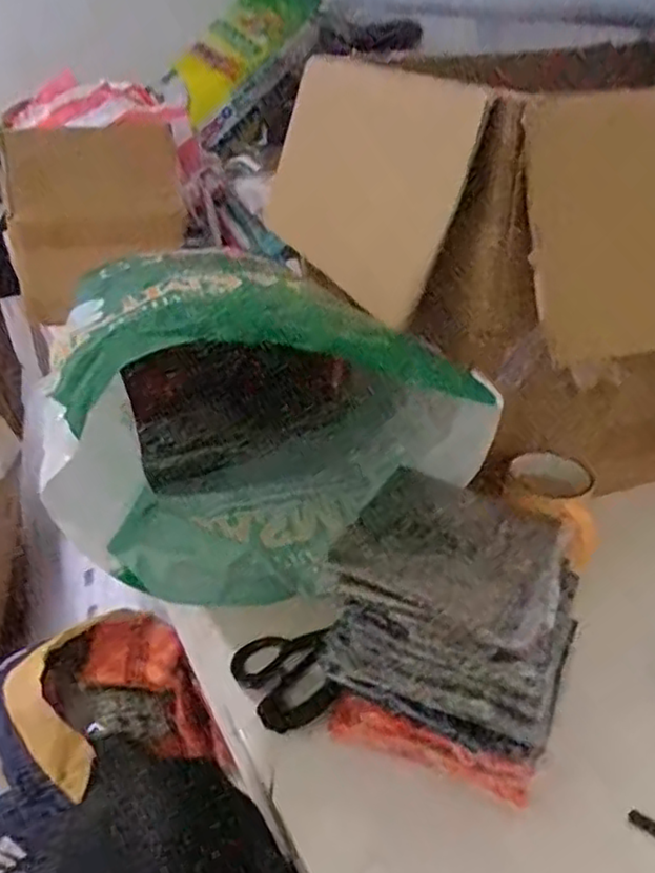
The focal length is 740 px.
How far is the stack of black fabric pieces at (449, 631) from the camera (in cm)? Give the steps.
Edges: (327, 559), (572, 642)
Real size ≈ 17.9 cm
Size in the image = √((572 − 327)² + (642 − 559)²) = 259 px
Depth = focal length × real size / size in the image = 740 × 17.9 / 259 = 51.1 cm
